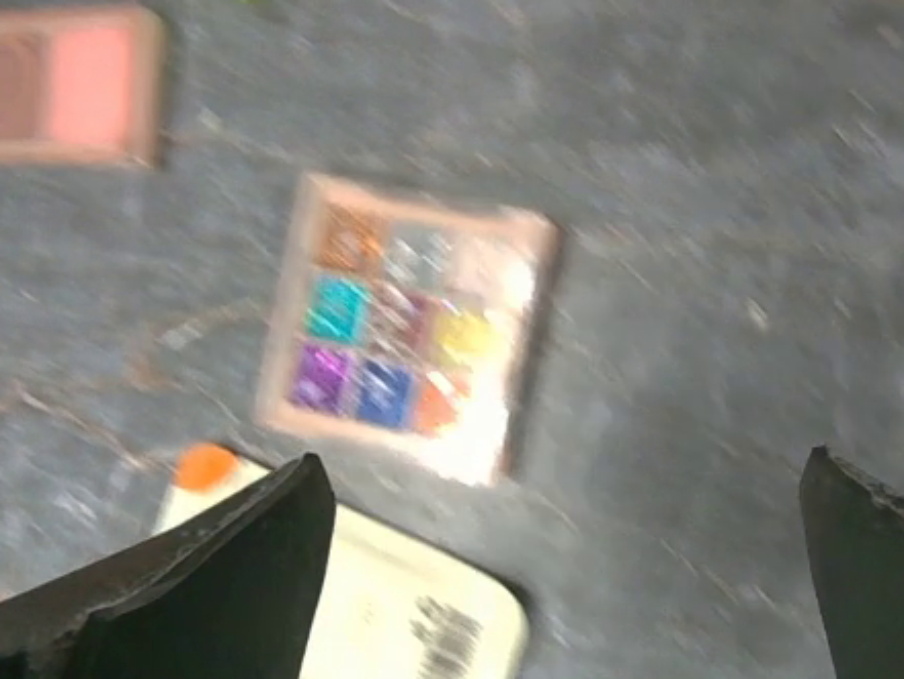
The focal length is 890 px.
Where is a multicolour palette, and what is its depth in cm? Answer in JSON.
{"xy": [413, 271], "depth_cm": 23.8}
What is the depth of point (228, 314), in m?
0.257
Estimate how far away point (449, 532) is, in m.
0.239
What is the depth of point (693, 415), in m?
0.224
